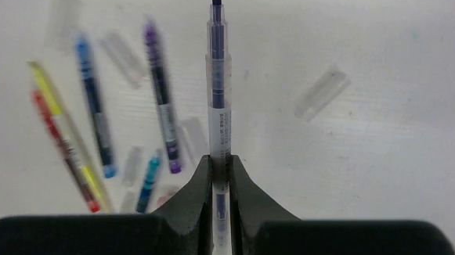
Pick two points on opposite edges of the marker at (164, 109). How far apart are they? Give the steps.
Physical size: about 11.6 cm
Endpoints: (148, 23), (177, 172)
Size in pixels = sqrt((177 - 148)^2 + (172 - 23)^2) = 152 px
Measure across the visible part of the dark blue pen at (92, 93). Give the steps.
Physical size: about 11.6 cm
Endpoints: (80, 36), (111, 177)
Size in pixels = sqrt((111 - 80)^2 + (177 - 36)^2) = 144 px
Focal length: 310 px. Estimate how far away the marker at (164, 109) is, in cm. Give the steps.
Distance = focal length * physical size / size in pixels = 310 * 11.6 / 152 = 23.7 cm
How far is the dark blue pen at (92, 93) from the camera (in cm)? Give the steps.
Distance = focal length * physical size / size in pixels = 310 * 11.6 / 144 = 25.0 cm
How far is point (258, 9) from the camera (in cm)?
20.6
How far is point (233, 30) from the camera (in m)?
0.213
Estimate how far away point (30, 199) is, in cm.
28.8
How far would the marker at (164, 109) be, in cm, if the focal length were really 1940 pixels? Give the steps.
Distance = focal length * physical size / size in pixels = 1940 * 11.6 / 152 = 148.1 cm
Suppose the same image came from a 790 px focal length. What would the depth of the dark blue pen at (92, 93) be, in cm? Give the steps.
Distance = focal length * physical size / size in pixels = 790 * 11.6 / 144 = 63.6 cm
